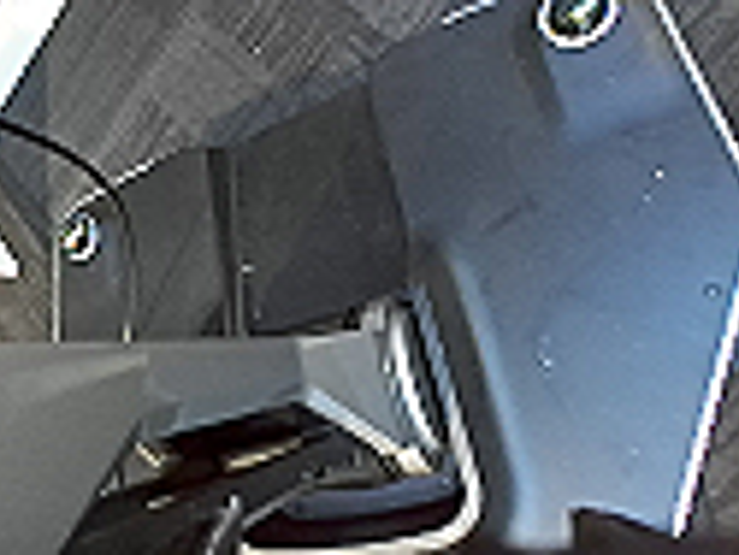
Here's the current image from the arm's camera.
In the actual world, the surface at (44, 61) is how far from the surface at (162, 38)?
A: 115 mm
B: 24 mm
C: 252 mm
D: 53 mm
C
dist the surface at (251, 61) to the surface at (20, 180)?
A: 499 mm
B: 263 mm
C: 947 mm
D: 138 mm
A
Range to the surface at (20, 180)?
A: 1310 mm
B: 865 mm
B
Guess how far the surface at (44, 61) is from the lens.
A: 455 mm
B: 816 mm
B
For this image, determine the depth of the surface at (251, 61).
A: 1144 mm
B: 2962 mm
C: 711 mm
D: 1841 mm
C
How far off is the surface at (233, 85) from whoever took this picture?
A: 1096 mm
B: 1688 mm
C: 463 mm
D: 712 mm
D
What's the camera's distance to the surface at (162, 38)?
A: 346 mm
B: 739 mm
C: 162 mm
B
